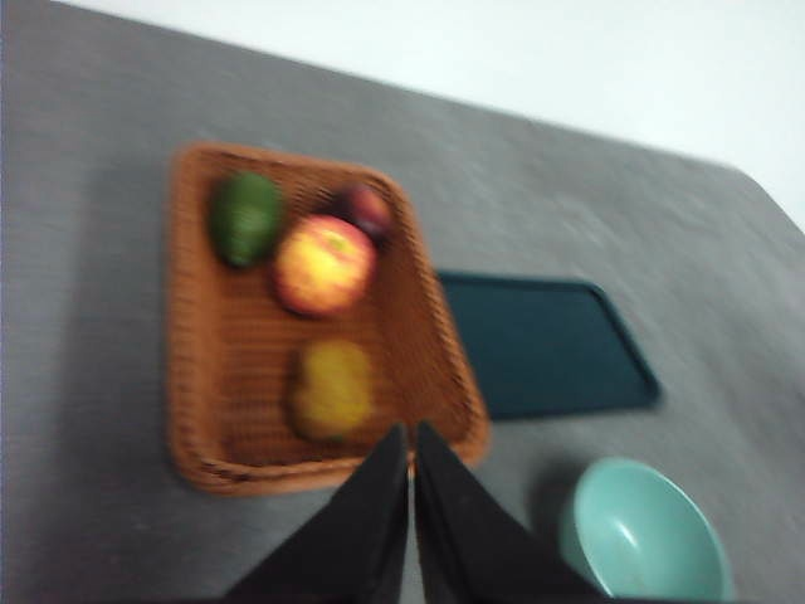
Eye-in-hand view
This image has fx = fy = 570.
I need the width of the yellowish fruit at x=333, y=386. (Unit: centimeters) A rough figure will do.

Probably around 5 centimeters.

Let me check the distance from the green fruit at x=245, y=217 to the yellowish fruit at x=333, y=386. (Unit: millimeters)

Estimated: 151 millimeters.

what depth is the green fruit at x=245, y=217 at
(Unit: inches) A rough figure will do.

17 inches.

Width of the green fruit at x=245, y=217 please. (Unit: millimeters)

Looks like 54 millimeters.

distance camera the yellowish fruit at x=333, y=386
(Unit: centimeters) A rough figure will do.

About 36 centimeters.

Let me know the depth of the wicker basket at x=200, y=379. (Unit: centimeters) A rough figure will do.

The camera is 33 centimeters from the wicker basket at x=200, y=379.

